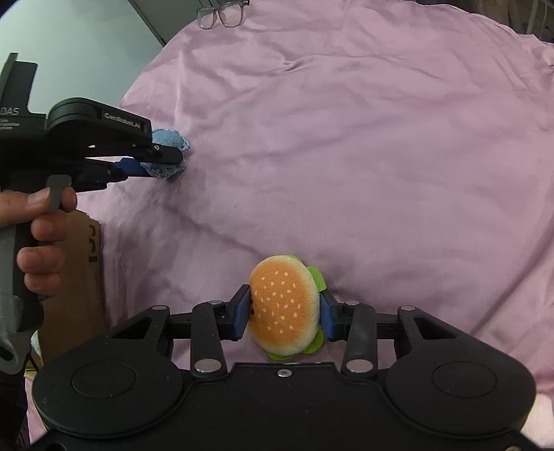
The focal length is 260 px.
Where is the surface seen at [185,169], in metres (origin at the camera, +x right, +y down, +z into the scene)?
(-0.098, -0.059, 0.239)

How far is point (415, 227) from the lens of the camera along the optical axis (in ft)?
0.489

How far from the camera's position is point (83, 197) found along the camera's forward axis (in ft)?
0.981

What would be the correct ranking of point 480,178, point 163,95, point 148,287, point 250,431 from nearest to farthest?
point 250,431 < point 480,178 < point 148,287 < point 163,95

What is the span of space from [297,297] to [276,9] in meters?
0.424

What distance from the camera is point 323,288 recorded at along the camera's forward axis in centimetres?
13.6

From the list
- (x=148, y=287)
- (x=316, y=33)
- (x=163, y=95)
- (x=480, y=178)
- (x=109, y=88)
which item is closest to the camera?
(x=480, y=178)

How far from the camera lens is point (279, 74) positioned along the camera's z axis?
0.245 metres

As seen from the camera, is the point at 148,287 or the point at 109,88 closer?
the point at 148,287

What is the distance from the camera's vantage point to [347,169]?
0.180m

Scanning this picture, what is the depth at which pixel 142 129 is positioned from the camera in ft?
0.490

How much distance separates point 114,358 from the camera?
5.0 centimetres

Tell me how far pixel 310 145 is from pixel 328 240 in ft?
0.268

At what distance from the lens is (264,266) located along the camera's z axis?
129mm

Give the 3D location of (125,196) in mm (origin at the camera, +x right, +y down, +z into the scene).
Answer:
(-188, -39, 262)

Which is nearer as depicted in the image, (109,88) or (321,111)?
(321,111)

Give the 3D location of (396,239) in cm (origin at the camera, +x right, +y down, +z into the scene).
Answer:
(7.0, 0.7, 15.1)

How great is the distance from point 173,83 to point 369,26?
0.279m

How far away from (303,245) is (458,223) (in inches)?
4.16

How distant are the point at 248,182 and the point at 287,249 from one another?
6.9cm

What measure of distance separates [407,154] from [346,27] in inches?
8.16

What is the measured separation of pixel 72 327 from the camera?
17.6 cm

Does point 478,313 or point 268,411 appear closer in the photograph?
point 268,411
